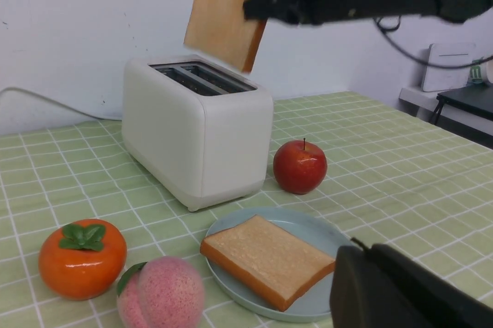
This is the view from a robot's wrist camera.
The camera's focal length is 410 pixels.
[request] Moving the center of a region of interest from the apple at <301, 165> over to the persimmon at <82, 255>, is the horizontal move to the left or right?
[reply] Left.
[request] After rotating the image 360 degrees, does the persimmon at <82, 255> appear to the left of the apple at <301, 165>?
[reply] Yes.
